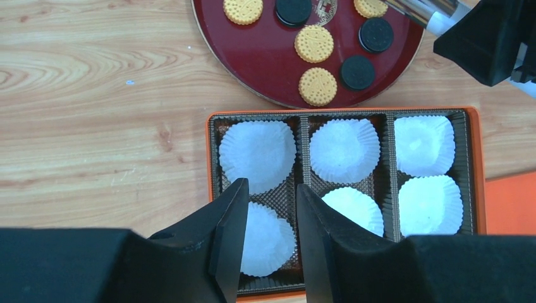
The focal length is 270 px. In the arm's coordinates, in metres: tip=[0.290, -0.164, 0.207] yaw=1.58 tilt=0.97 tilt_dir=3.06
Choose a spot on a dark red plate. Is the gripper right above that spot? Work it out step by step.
Dark red plate: at (251, 47)
Spot straight below the gripper: (253, 183)
Offset right in the image: about -0.005 m
Offset up in the image: about 0.169 m
Image right, in the arm's axes = (cos(yaw), sin(yaw)) = (cos(1.58), sin(1.58)) = (-0.009, 1.000)
Image up, in the arm's axes = (-sin(yaw), cos(yaw)) = (-1.000, -0.009)
Move = offset right * image right + offset up * image up = -0.005 * (-0.009, 1.000) + 0.169 * (-1.000, -0.009) = (-0.169, -0.007) m
Target = tip + move = (0.290, -0.164) + (-0.169, -0.007) = (0.121, -0.171) m
Distance to move = sqrt((-0.169)^2 + (-0.007)^2) = 0.169 m
Lined up (within 0.02 m)? 0.169 >= 0.02, so no
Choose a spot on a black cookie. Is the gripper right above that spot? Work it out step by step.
Black cookie: at (375, 35)
Spot straight below the gripper: (253, 183)
Offset right in the image: about 0.153 m
Offset up in the image: about 0.195 m
Image right, in the arm's axes = (cos(yaw), sin(yaw)) = (cos(1.58), sin(1.58)) = (-0.009, 1.000)
Image up, in the arm's axes = (-sin(yaw), cos(yaw)) = (-1.000, -0.009)
Move = offset right * image right + offset up * image up = 0.153 * (-0.009, 1.000) + 0.195 * (-1.000, -0.009) = (-0.196, 0.151) m
Target = tip + move = (0.290, -0.164) + (-0.196, 0.151) = (0.094, -0.013) m
Distance to move = sqrt((-0.196)^2 + 0.151^2) = 0.247 m
Lined up (within 0.02 m)? 0.247 >= 0.02, so no
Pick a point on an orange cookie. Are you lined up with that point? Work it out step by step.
Orange cookie: at (246, 16)
Spot straight below the gripper: (253, 183)
Offset right in the image: about -0.013 m
Offset up in the image: about 0.203 m
Image right, in the arm's axes = (cos(yaw), sin(yaw)) = (cos(1.58), sin(1.58)) = (-0.009, 1.000)
Image up, in the arm's axes = (-sin(yaw), cos(yaw)) = (-1.000, -0.009)
Move = offset right * image right + offset up * image up = -0.013 * (-0.009, 1.000) + 0.203 * (-1.000, -0.009) = (-0.203, -0.015) m
Target = tip + move = (0.290, -0.164) + (-0.203, -0.015) = (0.087, -0.179) m
Distance to move = sqrt((-0.203)^2 + (-0.015)^2) = 0.204 m
Lined up (within 0.02 m)? 0.204 >= 0.02, so no
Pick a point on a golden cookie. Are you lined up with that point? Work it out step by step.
Golden cookie: at (317, 88)
Spot straight below the gripper: (253, 183)
Offset right in the image: about 0.077 m
Offset up in the image: about 0.119 m
Image right, in the arm's axes = (cos(yaw), sin(yaw)) = (cos(1.58), sin(1.58)) = (-0.009, 1.000)
Image up, in the arm's axes = (-sin(yaw), cos(yaw)) = (-1.000, -0.009)
Move = offset right * image right + offset up * image up = 0.077 * (-0.009, 1.000) + 0.119 * (-1.000, -0.009) = (-0.120, 0.076) m
Target = tip + move = (0.290, -0.164) + (-0.120, 0.076) = (0.170, -0.088) m
Distance to move = sqrt((-0.120)^2 + 0.076^2) = 0.142 m
Lined up (within 0.02 m)? 0.142 >= 0.02, so no
